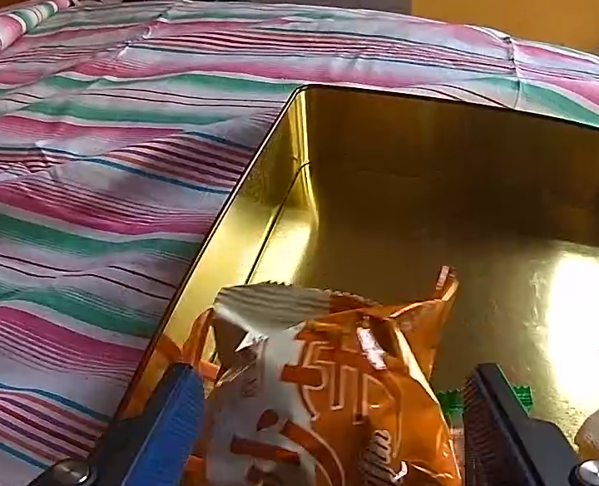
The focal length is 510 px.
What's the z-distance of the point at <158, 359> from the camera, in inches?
Approx. 6.2 inches
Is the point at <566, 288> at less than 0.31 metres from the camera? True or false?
True
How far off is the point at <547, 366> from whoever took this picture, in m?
Approx. 0.192 metres
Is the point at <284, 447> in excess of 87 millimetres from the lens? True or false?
True
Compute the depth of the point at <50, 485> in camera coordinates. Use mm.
Approx. 71 millimetres
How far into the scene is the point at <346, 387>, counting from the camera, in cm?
Approx. 11.6 centimetres
